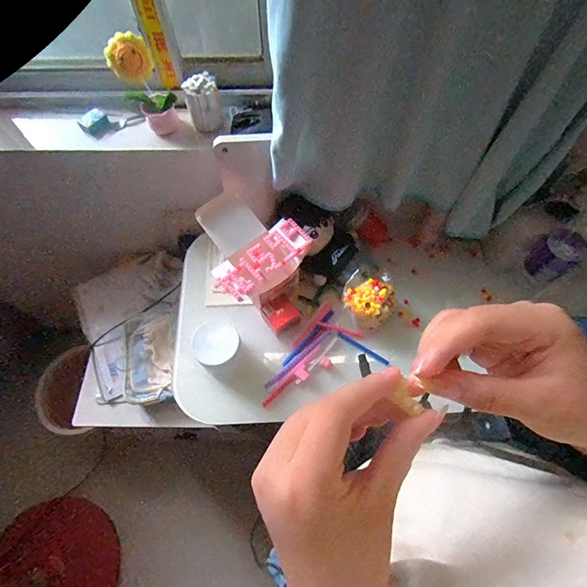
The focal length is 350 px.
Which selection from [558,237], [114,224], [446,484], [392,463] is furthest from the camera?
[114,224]

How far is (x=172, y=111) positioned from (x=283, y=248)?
1.052ft

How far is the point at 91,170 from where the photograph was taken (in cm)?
74.3

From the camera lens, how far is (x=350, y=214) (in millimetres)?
654

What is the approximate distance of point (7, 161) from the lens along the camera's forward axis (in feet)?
2.272

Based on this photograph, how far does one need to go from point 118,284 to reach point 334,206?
1.815ft

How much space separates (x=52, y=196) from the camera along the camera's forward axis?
2.477 feet

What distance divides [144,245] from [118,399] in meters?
0.353

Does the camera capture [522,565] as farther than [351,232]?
No

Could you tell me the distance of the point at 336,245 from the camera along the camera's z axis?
2.148 feet

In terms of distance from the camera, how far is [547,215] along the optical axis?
59.0 cm

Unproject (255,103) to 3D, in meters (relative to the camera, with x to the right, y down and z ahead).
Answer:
(-0.069, -0.344, 0.637)

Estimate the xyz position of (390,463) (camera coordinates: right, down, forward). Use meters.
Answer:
(0.050, 0.088, 0.182)

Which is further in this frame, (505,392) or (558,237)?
(558,237)

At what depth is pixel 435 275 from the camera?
0.684 m

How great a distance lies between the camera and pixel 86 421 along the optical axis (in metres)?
0.740

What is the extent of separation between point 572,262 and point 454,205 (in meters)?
0.217

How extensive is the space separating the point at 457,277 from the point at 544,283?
0.466 ft

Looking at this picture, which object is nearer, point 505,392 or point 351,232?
point 505,392

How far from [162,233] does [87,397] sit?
0.397 meters

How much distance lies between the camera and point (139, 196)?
79.4 cm

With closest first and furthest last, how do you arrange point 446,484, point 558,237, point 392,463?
point 392,463 → point 446,484 → point 558,237

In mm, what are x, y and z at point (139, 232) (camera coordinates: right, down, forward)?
(-363, -144, 828)
